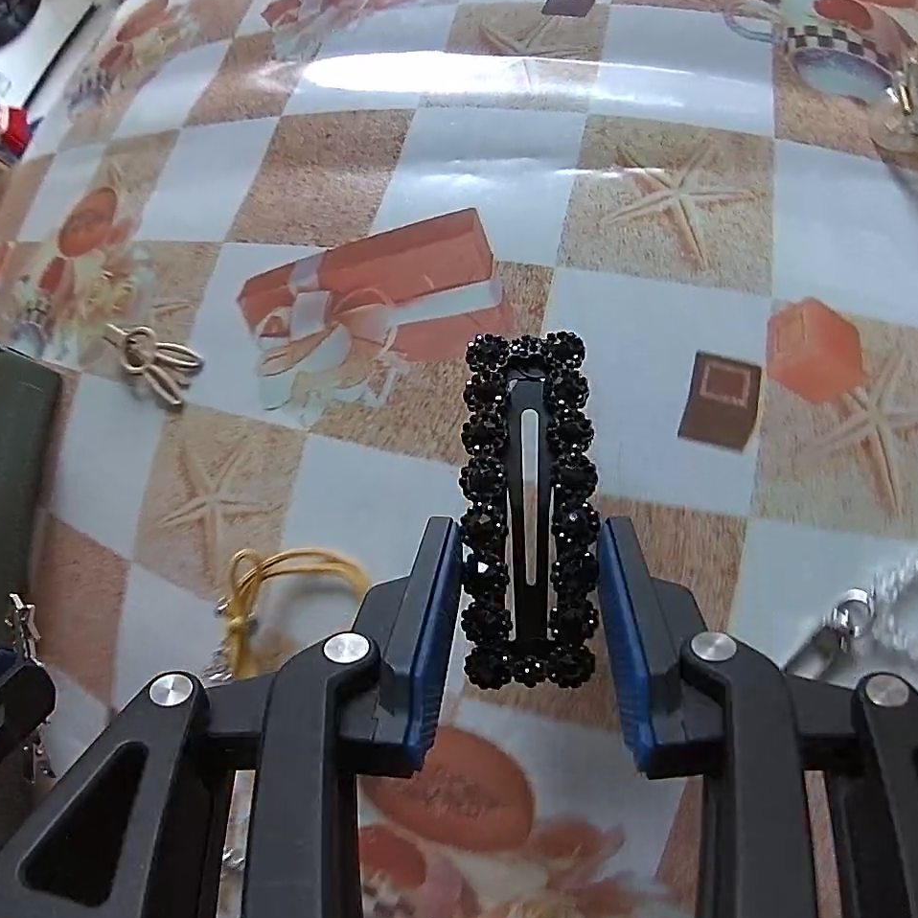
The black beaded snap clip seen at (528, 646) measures 2.7 cm across.
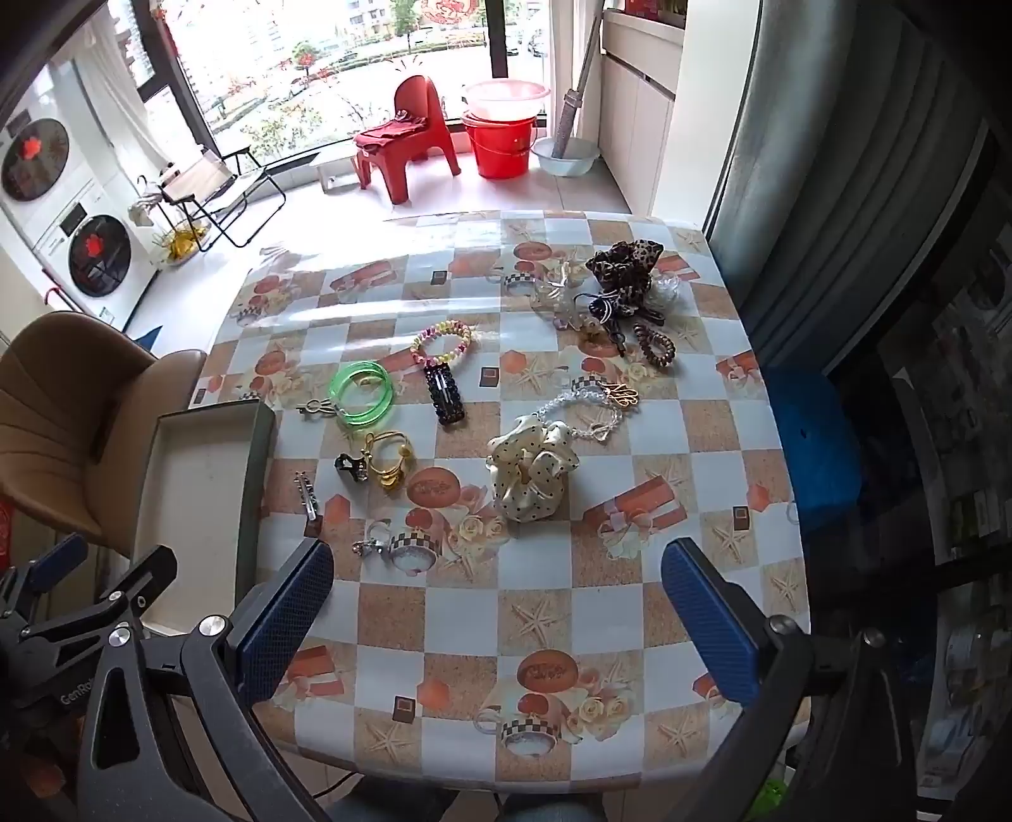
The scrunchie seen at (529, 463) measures 7.8 cm across.
